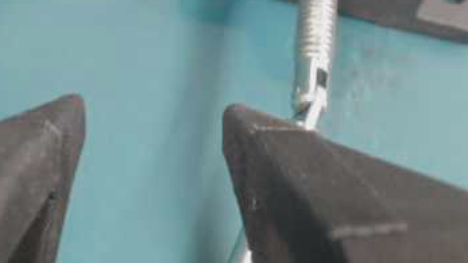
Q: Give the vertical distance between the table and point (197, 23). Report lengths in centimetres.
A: 0.0
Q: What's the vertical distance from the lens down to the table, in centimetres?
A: 26.4
